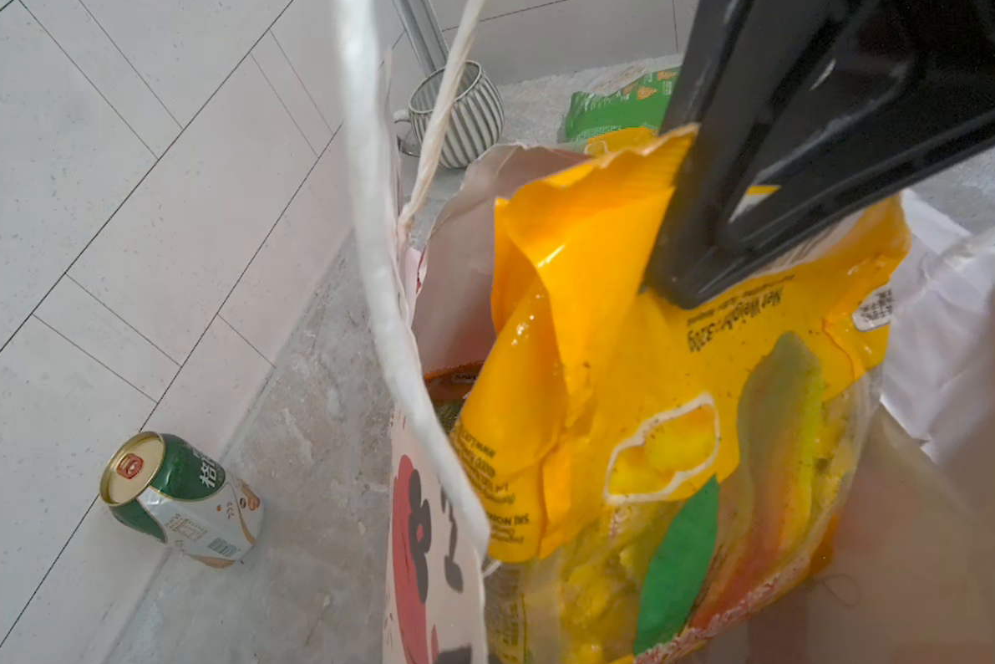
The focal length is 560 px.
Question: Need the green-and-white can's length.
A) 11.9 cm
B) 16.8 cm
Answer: A)

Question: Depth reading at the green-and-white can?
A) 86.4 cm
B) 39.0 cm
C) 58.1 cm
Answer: B)

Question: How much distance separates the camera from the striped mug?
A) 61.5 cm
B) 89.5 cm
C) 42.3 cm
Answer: A)

